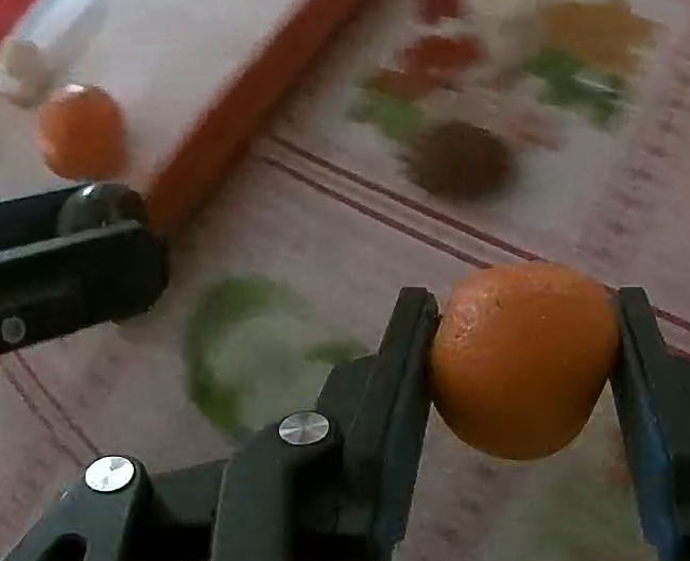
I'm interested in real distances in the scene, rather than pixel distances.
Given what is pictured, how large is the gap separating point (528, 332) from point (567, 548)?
0.078 metres

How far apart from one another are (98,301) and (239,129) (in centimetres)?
10.3

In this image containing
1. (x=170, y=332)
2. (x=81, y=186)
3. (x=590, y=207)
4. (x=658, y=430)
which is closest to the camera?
(x=658, y=430)

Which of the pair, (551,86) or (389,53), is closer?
(551,86)

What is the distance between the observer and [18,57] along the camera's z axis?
26.6 cm

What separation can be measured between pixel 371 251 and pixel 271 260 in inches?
1.29

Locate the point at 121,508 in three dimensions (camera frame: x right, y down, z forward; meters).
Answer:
(-0.029, 0.029, 0.075)

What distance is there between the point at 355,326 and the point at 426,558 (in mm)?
66

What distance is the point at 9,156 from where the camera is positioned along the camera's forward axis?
0.889ft

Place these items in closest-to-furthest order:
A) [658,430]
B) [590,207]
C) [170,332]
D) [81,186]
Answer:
[658,430], [81,186], [590,207], [170,332]

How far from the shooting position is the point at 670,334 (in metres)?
0.151

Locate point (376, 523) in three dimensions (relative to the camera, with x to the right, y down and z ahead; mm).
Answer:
(2, 30, 76)

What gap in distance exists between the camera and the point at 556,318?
0.095 meters

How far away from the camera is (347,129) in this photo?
0.212m

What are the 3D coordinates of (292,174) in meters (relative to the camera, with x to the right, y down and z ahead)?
(-0.018, -0.034, 0.212)

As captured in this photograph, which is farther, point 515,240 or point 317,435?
point 515,240

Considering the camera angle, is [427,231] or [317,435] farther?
[427,231]

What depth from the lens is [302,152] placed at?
21.4 cm

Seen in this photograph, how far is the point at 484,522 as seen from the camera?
15.2 centimetres

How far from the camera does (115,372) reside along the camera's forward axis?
207 mm

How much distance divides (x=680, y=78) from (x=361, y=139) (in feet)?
0.343

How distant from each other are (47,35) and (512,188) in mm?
258

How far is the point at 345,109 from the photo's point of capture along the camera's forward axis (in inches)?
8.47
